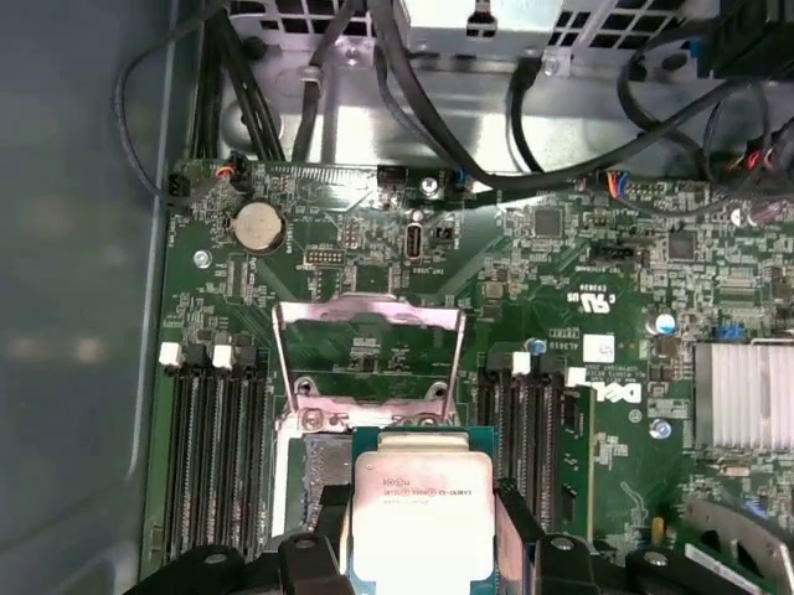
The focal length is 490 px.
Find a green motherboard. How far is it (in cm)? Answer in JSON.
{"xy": [566, 279], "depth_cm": 20.9}
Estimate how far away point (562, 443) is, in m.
0.194
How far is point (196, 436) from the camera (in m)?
0.199
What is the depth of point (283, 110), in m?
0.232
